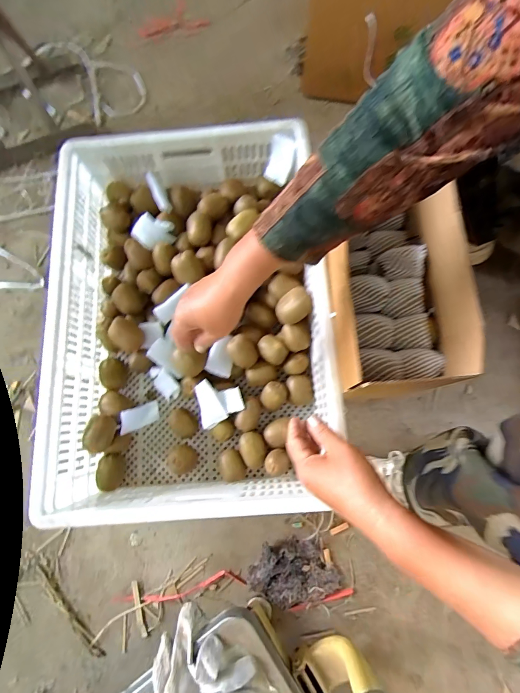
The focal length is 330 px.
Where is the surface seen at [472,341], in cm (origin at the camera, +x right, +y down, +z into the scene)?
(25.2, -0.6, 38.5)

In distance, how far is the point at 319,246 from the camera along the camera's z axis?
0.33 metres

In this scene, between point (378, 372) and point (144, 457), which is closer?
point (378, 372)

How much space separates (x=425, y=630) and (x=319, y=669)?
194 millimetres

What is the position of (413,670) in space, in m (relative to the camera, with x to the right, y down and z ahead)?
(0.249, 0.524, 0.526)

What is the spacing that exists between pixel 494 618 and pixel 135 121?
105.0 cm

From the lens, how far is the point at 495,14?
17.7cm

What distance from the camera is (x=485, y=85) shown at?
0.658ft

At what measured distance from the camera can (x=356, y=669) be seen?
0.44 metres

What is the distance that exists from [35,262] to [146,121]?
43.7cm

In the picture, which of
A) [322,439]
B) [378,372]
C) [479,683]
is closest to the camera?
[322,439]

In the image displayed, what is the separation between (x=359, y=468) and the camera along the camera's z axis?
319 mm

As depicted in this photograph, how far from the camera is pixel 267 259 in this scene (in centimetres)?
33.4

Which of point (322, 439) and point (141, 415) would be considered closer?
point (322, 439)

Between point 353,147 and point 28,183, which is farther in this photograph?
point 28,183

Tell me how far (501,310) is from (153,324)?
0.70m

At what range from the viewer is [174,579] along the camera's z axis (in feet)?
1.86

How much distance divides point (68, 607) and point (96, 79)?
1.15 m

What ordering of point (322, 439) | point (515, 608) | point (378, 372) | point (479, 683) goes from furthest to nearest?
point (479, 683) → point (378, 372) → point (322, 439) → point (515, 608)

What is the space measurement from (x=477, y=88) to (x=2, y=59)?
3.911 feet

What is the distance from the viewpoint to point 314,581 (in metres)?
0.55

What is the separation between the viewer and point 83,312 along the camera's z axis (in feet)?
1.93

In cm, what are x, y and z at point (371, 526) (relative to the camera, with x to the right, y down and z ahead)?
(9.9, 15.9, 28.8)
